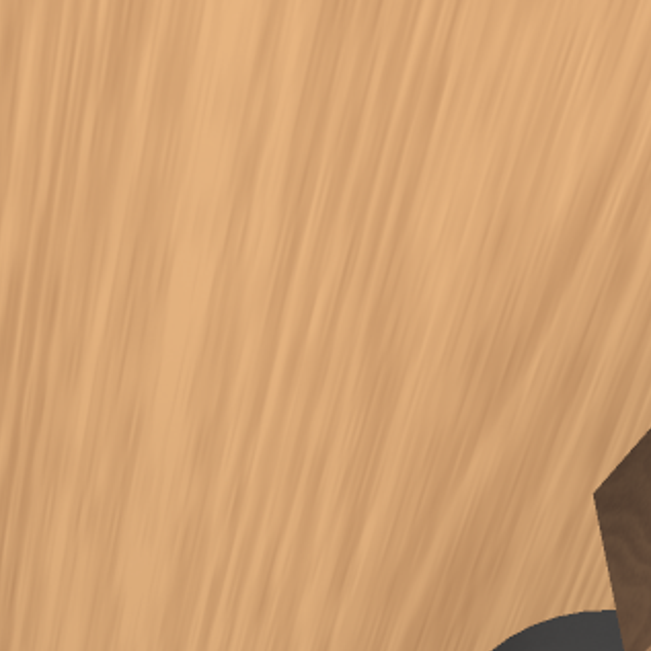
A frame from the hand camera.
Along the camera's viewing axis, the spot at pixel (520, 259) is 17.7 cm out.
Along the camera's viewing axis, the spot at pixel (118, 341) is 19.0 cm out.
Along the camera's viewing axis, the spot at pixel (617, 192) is 17.1 cm out.
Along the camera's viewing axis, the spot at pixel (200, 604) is 21.1 cm out.
